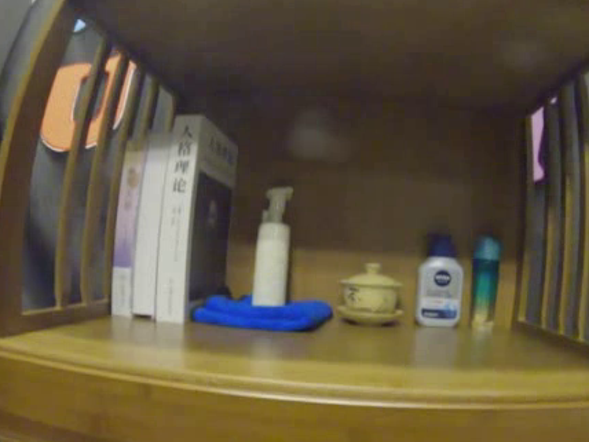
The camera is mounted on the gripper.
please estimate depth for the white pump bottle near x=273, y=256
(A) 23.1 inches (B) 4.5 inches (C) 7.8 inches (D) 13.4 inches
A
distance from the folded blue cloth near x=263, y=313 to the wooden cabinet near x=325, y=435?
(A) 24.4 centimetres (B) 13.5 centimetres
A
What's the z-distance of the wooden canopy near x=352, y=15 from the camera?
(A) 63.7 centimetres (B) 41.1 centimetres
B
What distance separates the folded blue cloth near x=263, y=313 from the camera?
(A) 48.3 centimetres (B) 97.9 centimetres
A
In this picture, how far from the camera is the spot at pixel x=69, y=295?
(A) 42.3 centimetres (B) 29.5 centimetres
A
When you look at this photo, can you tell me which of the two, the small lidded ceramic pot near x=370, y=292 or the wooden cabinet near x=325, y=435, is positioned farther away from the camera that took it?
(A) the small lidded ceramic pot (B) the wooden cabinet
A
